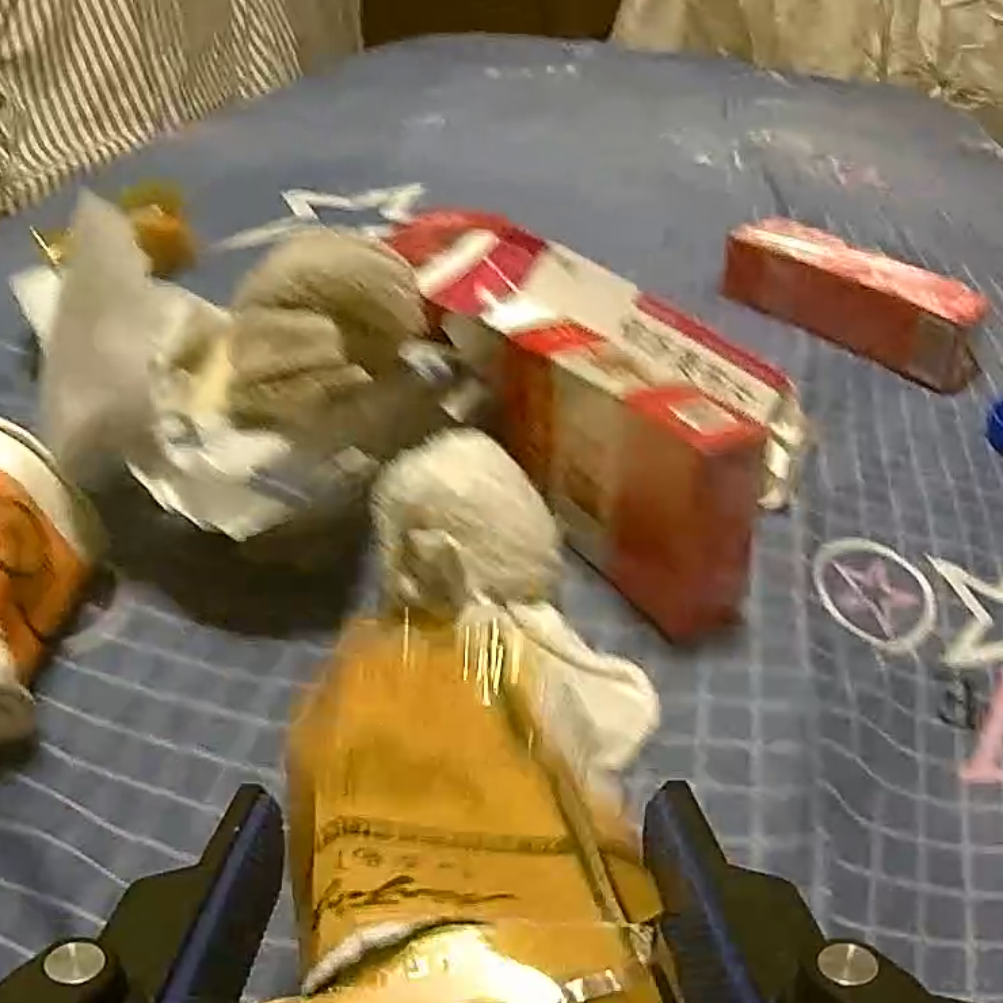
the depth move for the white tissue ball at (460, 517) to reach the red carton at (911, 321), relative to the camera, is farther
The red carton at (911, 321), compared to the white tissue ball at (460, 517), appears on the right side in the image.
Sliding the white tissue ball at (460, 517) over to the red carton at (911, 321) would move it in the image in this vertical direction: up.
